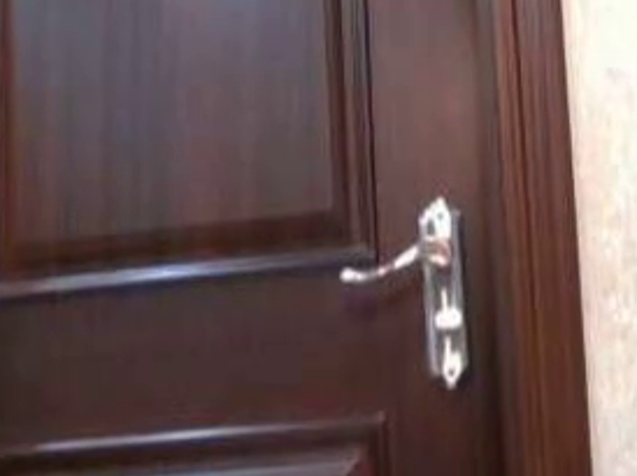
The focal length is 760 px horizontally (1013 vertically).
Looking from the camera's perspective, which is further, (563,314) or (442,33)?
(442,33)

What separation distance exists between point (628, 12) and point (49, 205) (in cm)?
61.6

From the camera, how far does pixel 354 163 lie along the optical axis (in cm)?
82.3

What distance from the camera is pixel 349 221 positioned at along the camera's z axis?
813mm

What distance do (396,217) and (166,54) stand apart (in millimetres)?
289

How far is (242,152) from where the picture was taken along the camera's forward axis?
844 millimetres

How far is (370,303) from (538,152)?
0.212 m

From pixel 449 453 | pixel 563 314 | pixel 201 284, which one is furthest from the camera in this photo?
pixel 201 284

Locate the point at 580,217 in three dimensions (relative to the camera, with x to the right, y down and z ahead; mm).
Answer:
(242, -14, 683)

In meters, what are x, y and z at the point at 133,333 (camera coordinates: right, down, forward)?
(-0.194, 0.078, 0.829)

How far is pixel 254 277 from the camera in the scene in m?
0.819

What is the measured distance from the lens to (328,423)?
783 millimetres

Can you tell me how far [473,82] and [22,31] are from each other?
19.76 inches

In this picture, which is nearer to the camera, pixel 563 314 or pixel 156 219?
pixel 563 314

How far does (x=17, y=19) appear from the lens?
0.905 meters

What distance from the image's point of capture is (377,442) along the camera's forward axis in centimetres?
77.2

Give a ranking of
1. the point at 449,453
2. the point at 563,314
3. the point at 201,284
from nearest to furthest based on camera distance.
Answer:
the point at 563,314 → the point at 449,453 → the point at 201,284

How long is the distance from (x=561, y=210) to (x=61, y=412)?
539mm

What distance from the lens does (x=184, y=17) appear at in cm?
87.8

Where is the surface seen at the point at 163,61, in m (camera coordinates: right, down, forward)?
(-0.165, -0.142, 0.874)

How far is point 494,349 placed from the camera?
2.477 feet

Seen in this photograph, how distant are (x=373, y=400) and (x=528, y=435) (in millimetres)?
182

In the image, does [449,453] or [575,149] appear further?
[449,453]
